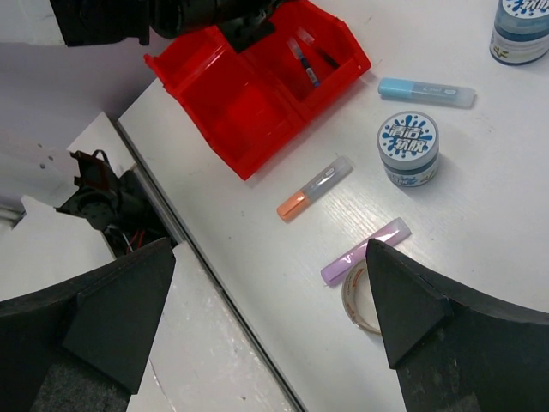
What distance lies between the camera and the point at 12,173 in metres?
0.374

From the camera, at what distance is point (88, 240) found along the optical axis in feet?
2.012

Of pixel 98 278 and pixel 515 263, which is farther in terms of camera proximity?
pixel 515 263

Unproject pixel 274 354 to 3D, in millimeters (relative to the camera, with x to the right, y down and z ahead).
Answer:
(-10, 186, 413)

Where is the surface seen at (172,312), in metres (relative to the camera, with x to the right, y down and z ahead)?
(-0.159, 0.158, 0.487)

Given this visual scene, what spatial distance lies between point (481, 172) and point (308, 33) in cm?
34.3

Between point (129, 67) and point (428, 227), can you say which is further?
point (129, 67)

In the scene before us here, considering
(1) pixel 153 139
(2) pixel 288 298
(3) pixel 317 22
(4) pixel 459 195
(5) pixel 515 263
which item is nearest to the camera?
(5) pixel 515 263

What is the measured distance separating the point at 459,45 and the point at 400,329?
46.8 cm

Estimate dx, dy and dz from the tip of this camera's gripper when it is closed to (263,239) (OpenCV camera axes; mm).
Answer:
(-20, 32, 322)

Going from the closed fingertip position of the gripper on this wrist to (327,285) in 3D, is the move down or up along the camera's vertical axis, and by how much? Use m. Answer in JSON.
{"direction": "down", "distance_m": 0.082}

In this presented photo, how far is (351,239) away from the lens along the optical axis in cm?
42.2

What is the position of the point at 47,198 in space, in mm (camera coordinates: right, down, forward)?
(-296, -6, 420)

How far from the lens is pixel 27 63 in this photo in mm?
587

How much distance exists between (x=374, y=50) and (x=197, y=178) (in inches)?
13.38

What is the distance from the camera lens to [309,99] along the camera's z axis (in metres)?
0.462

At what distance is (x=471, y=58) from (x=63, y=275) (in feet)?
2.439

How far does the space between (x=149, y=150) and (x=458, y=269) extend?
1.779ft

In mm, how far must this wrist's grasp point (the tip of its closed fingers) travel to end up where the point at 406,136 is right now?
272

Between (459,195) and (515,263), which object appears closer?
(515,263)

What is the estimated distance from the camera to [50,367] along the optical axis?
2.82 inches

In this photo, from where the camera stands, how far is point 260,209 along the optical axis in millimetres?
490

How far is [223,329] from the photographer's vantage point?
1.464 ft

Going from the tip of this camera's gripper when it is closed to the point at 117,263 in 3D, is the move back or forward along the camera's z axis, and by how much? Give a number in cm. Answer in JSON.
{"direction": "back", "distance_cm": 4.0}

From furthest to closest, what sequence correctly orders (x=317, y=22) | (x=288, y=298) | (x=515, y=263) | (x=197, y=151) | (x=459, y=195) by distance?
(x=197, y=151)
(x=317, y=22)
(x=288, y=298)
(x=459, y=195)
(x=515, y=263)

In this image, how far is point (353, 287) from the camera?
0.388 meters

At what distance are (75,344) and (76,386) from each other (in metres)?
0.011
